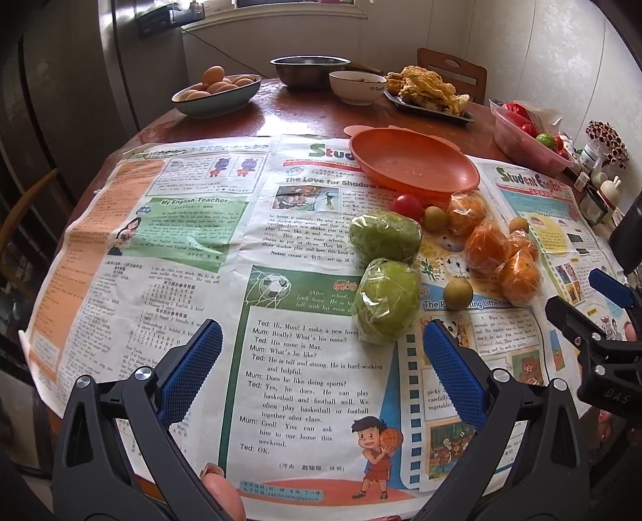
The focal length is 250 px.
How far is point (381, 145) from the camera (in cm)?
27.6
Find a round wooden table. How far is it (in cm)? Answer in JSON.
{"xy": [289, 120], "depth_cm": 34.5}
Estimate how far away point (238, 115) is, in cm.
36.8
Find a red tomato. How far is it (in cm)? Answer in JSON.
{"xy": [407, 206], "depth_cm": 19.5}
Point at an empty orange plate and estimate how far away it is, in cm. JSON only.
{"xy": [413, 166], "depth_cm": 26.5}
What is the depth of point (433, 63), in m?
0.81
